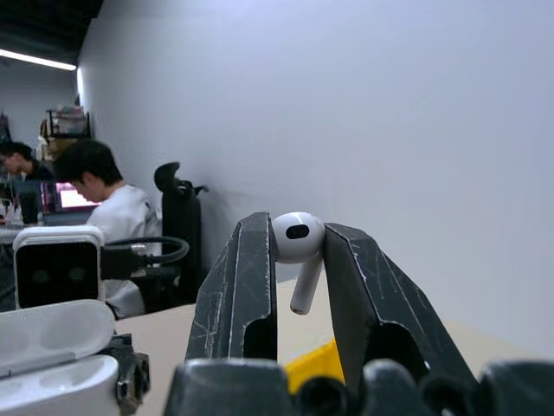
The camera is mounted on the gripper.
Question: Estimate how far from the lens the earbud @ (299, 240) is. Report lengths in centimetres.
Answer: About 9.6 cm.

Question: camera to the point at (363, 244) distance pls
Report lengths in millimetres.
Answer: 77 mm or so.

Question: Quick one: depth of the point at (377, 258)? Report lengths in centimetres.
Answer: 7.2 cm, roughly.

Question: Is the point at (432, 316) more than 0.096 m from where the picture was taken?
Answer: No.

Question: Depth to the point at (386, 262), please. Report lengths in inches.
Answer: Depth: 2.8 in.

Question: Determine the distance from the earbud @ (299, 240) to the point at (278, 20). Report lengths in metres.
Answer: That's roughly 1.042 m.

